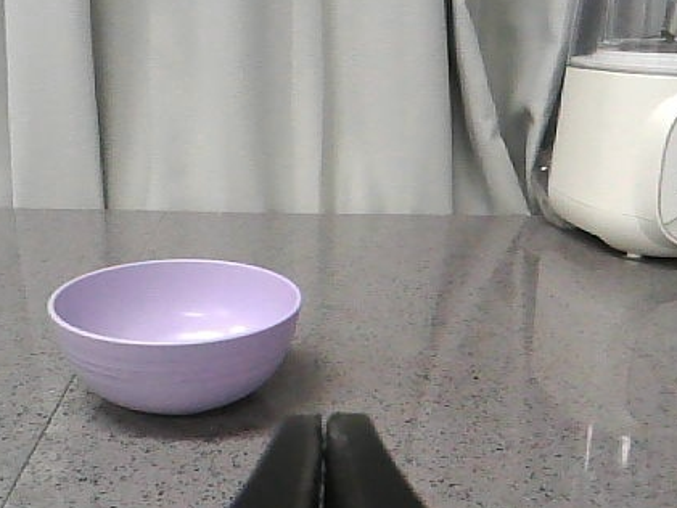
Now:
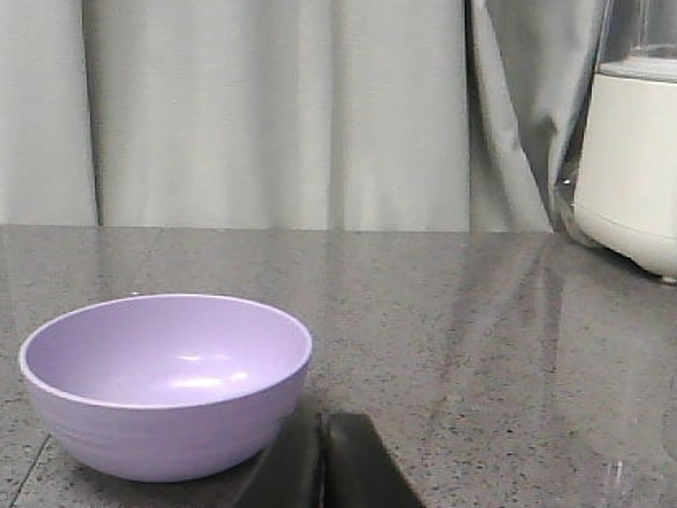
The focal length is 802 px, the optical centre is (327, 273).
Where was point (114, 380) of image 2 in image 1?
[128, 333]
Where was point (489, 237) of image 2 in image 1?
[470, 219]
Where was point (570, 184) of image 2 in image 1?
[545, 169]
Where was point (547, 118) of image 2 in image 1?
[525, 108]
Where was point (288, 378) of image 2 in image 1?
[280, 323]
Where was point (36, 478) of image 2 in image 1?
[62, 413]
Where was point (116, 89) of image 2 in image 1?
[121, 81]
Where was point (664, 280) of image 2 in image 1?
[629, 256]
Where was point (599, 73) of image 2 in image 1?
[569, 65]
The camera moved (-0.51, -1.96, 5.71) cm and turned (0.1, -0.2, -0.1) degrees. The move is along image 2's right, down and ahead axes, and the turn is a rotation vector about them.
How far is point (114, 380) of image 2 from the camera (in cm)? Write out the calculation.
Same point in image 1: (128, 333)
Lens distortion: small
Without the rotation = (128, 333) rotated by (-0.1, 0.2, 0.1) degrees = (131, 334)
Shift in y = 334 - 380 = -46 px
Pixels from centre = 334 - 273 = 61 px
Depth = (focal length × move down - pixels from centre × move ahead) / shift = (802 × (-1.96) - 61 × 5.71) / (-46) = (-1571.92 - 348.31) / (-46) = -1920.23 / (-46) = 41.7 cm
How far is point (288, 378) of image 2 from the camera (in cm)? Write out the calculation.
Same point in image 1: (280, 323)
Lens distortion: small
Without the rotation = (280, 323) rotated by (-0.1, 0.2, 0.1) degrees = (283, 324)
Shift in y = 324 - 378 = -54 px
Pixels from centre = 324 - 273 = 51 px
Depth = (focal length × move down - pixels from centre × move ahead) / shift = (802 × (-1.96) - 51 × 5.71) / (-54) = (-1571.92 - 291.21) / (-54) = -1863.13 / (-54) = 34.5 cm
